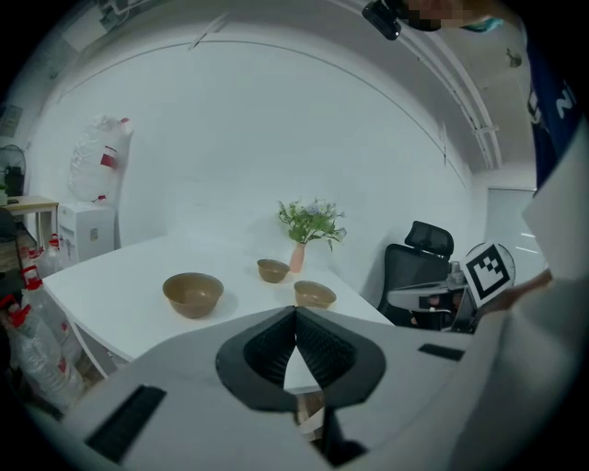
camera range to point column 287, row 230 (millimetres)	719
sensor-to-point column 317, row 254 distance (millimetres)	772
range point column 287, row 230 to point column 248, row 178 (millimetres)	332
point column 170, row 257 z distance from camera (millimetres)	399
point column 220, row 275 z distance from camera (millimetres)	401
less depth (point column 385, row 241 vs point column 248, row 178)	point column 248, row 178
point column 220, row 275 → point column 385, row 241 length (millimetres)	990
